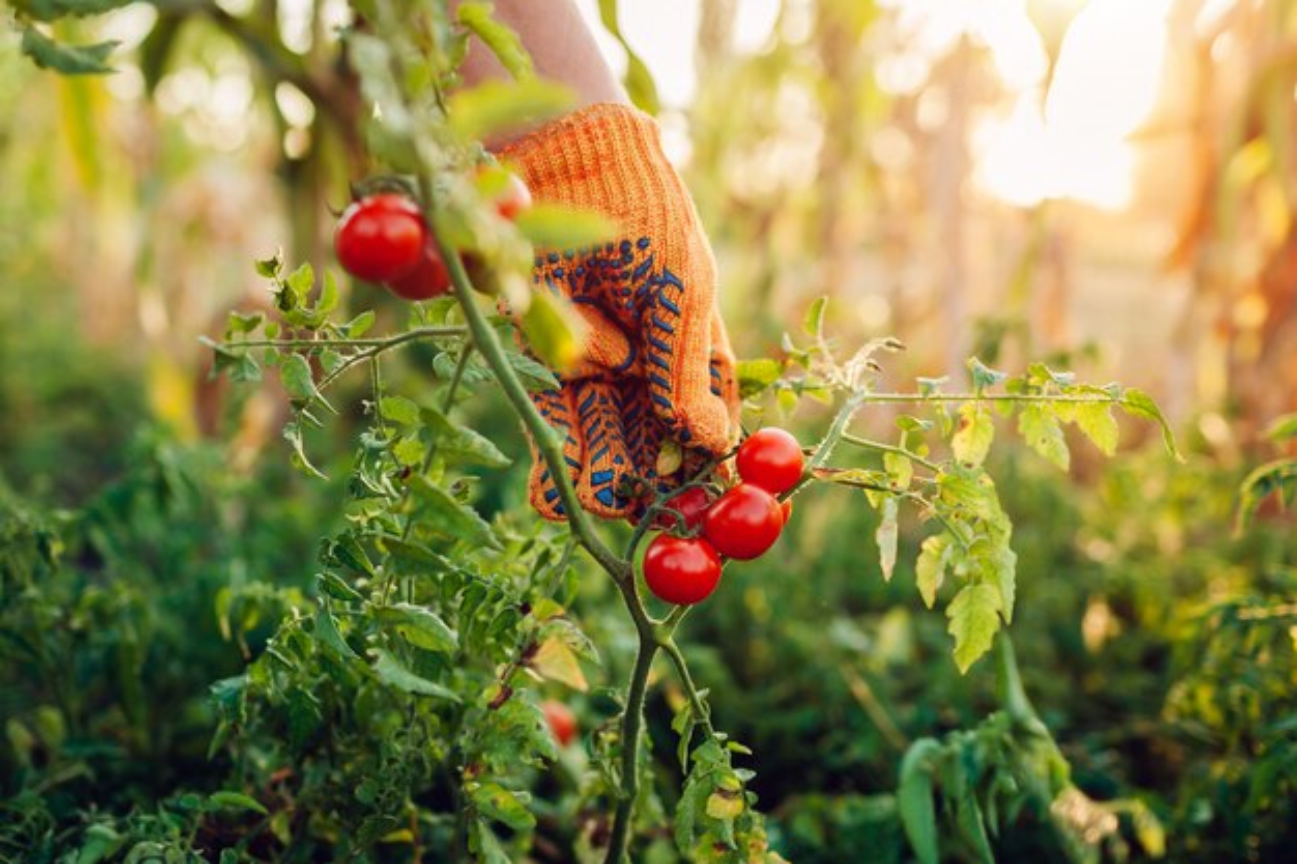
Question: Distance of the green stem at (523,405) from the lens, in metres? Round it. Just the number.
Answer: 0.56

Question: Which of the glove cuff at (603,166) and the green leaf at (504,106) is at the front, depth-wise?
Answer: green leaf

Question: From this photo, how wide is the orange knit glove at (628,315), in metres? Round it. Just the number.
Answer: 0.09

